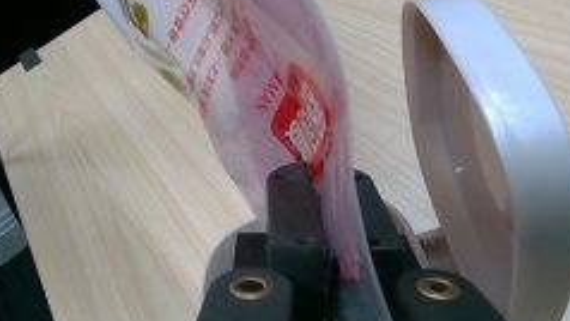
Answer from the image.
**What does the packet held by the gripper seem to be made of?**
It seems to be made of thin, flexible plastic.

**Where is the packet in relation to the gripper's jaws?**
The packet is between the gripper's two jaws.

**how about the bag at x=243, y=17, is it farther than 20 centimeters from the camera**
No.

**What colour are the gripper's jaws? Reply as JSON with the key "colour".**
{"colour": "black"}

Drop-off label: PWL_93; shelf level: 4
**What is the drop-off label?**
PWL_93

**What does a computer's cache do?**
It keeps recently or often used data close at hand so it can be reached faster.

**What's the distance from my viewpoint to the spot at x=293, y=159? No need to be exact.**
13 centimeters.

